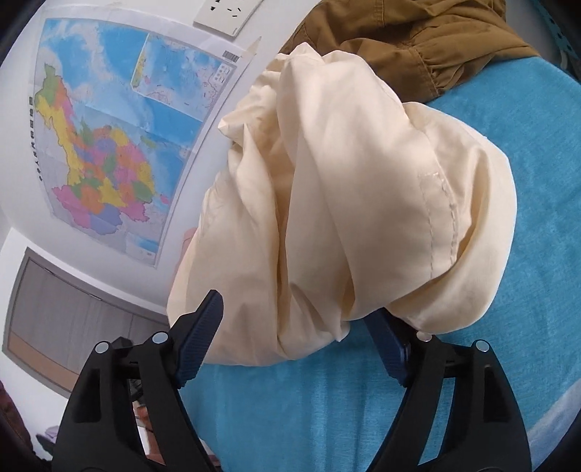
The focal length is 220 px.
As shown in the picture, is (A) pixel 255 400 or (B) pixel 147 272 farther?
(B) pixel 147 272

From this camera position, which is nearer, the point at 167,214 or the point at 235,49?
the point at 235,49

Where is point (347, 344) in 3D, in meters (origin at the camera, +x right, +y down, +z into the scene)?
(0.040, 0.072, 0.135)

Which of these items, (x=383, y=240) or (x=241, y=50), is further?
(x=241, y=50)

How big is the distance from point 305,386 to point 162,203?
0.608 metres

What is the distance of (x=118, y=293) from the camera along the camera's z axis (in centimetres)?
121.0

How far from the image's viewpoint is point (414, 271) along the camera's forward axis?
64mm

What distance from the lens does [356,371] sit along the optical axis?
0.394 ft

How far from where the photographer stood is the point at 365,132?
66mm

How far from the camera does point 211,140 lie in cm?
43.1

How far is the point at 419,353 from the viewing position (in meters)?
0.061

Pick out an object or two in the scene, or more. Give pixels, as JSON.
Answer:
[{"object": "brown garment", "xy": [398, 40]}, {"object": "power socket", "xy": [225, 14]}]

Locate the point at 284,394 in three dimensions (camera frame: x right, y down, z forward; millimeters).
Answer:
(-2, 136, 161)

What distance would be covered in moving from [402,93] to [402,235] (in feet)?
0.452

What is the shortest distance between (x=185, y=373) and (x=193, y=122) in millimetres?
463

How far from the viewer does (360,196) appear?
70 mm

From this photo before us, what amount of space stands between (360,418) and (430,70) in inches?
9.26

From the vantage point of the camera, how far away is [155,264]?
886 millimetres
